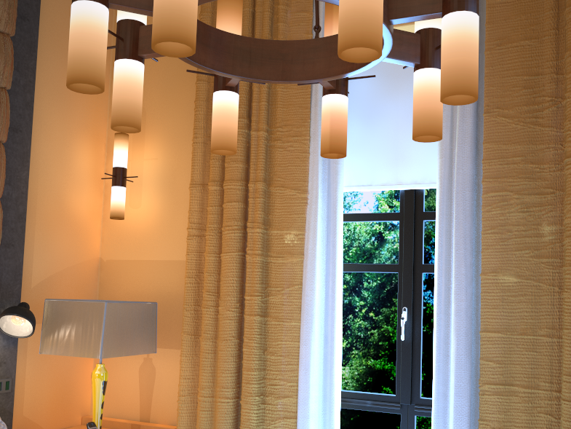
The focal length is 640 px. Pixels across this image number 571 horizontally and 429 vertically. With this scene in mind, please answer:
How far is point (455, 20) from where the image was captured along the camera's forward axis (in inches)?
59.8

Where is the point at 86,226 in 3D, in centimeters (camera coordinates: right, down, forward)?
(-128, 8, 414)

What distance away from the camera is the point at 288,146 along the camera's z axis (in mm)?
3628

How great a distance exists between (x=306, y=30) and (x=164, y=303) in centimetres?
184

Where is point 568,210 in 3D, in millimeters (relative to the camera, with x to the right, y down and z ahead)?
(1298, -16, 2958)

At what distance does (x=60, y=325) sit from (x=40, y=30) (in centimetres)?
173

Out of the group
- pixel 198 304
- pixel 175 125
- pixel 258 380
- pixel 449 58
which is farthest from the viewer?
pixel 175 125

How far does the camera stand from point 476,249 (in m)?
3.24

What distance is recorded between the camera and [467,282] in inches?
124

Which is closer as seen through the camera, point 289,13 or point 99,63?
point 99,63

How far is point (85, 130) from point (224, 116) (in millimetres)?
2307

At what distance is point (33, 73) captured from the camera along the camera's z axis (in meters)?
3.70

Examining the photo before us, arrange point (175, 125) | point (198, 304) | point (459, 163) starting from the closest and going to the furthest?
point (459, 163) → point (198, 304) → point (175, 125)

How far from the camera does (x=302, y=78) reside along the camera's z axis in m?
2.02

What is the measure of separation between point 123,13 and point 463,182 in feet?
6.35

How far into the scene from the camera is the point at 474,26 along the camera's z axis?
152cm

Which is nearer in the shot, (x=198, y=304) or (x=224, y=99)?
(x=224, y=99)

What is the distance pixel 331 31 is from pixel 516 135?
1.39m

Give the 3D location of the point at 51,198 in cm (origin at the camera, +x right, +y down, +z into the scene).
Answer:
(-140, -9, 387)

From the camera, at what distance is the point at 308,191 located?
356 centimetres

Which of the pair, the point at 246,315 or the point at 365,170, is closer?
the point at 246,315

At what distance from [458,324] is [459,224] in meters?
0.49

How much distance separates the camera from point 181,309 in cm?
395
